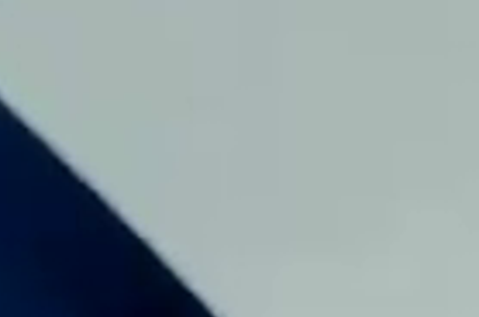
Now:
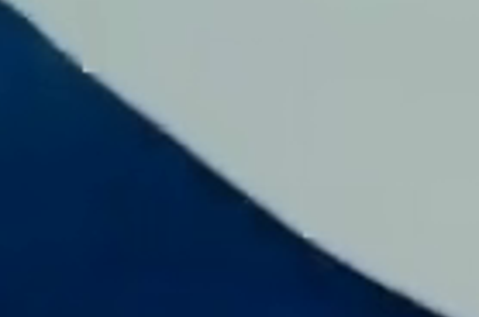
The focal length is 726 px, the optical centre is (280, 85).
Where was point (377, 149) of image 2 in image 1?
[111, 40]
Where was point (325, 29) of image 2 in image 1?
out of view
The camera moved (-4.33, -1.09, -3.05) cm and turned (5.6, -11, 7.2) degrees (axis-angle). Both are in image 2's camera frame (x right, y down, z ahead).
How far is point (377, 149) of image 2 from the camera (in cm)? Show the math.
In image 1: (111, 40)
Lens distortion: small
With the camera's turn undone = (111, 40) rotated by (-5.6, 11, -7.2) degrees = (253, 124)
Shift in x = 253 - 377 = -124 px
Pixels from centre = 253 - 280 = -27 px
Depth = (focal length × move right - pixels from centre × move ahead) / shift = (726 × (-4.33) - (-27) × (-3.05)) / (-124) = (-3143.58 - 82.35) / (-124) = -3225.93 / (-124) = 26.0 cm
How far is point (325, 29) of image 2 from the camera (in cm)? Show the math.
In image 1: out of view, so can't triangulate
Estimated depth ≈ 30.7 cm
